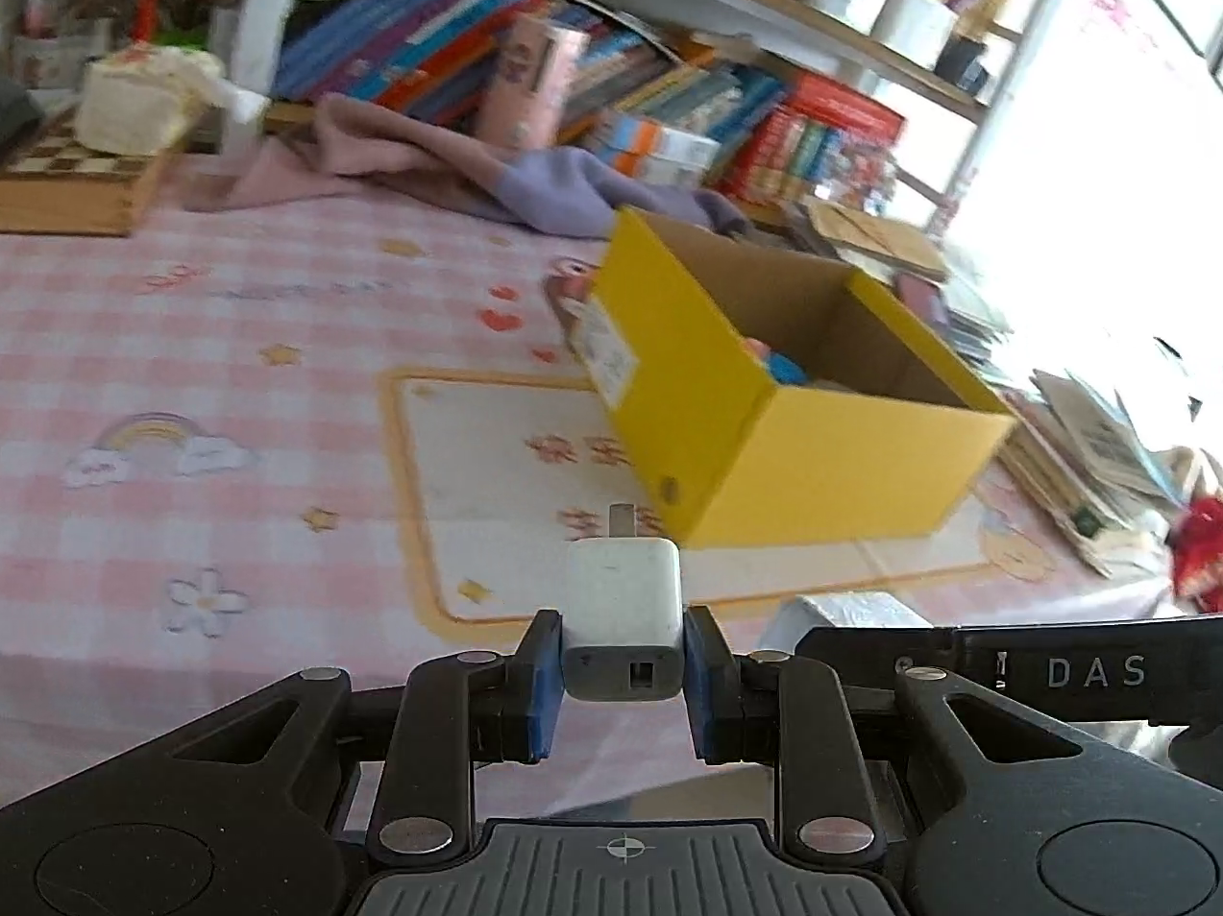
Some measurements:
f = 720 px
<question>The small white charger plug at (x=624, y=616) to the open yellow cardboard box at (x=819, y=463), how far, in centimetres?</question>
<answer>29.2 cm</answer>
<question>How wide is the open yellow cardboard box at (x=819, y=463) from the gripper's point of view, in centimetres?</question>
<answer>30.3 cm</answer>
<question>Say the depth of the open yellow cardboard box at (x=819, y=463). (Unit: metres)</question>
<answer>0.395 m</answer>
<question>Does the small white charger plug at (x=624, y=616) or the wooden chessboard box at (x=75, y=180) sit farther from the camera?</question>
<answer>the wooden chessboard box</answer>
